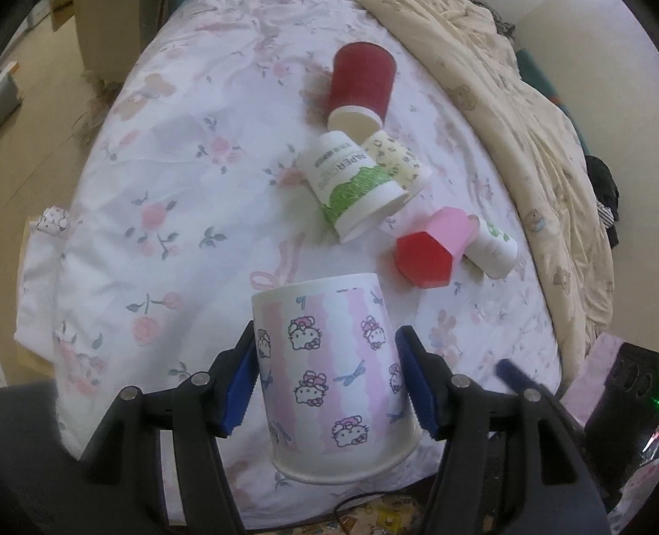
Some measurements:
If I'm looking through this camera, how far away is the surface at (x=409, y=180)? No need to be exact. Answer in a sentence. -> As far as I can tell, the surface at (x=409, y=180) is 0.23 metres from the camera.
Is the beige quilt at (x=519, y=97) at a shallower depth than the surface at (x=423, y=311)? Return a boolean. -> False
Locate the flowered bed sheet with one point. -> (x=168, y=173)
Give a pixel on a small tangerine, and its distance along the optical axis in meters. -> This photo doesn't show any small tangerine.
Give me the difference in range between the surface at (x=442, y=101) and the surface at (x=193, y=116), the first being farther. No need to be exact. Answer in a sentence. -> The surface at (x=442, y=101) sits deeper in the scene than the surface at (x=193, y=116), by 0.22 metres.
